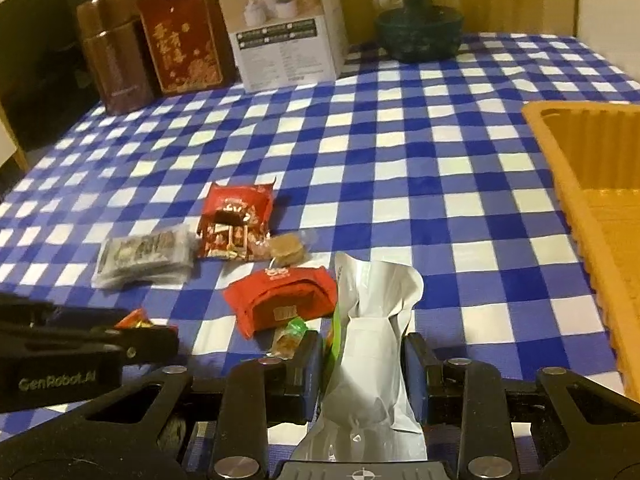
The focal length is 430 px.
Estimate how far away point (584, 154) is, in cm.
29.8
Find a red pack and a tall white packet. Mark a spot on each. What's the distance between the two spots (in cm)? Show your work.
Red pack: at (265, 299), depth ≈ 24.0 cm
Tall white packet: at (365, 421), depth ≈ 11.8 cm
Gap across the image ≈ 5.9 cm
Depth gap = 24.0 - 11.8 = 12.2 cm
Total distance = √(gap across the image² + depth gap²) = √(5.9² + 12.2²) = 13.6 cm
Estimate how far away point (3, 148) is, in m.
1.141
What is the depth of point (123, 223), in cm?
36.6
